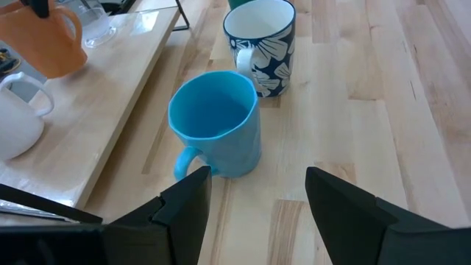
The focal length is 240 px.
**The blue mug seen at (259, 22) is on the left or the right of the end effector?**
Right.

**The white mug seen at (22, 124) is on the left or the right of the end effector?**
Left.

**The light blue cup seen at (213, 107) is on the left or the right of the end effector?**
Left.

**What is the remaining forward travel for the fingers to reach the light blue cup seen at (213, 107) in centimeters? A rough figure will do.**
18 cm.

**how far ahead along the gripper direction is the white mug seen at (22, 124)
Use centimeters. A rough figure will do.**
19 cm.

**how far forward must the claw go to be level with the blue mug seen at (259, 22)
Use centimeters. A rough figure will do.**
24 cm.

**Relative to the claw's center line in the wrist camera, how far up or down is the blue mug seen at (259, 22) in centimeters? A rough figure will do.**
Up: 9 cm.

